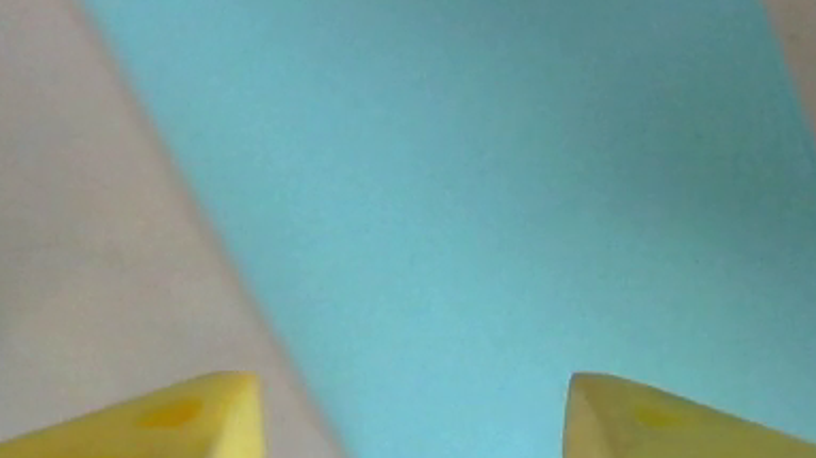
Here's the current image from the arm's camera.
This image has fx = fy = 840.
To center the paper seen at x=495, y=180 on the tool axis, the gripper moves 11mm right and 10mm up.
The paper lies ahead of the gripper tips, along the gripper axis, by 35mm.
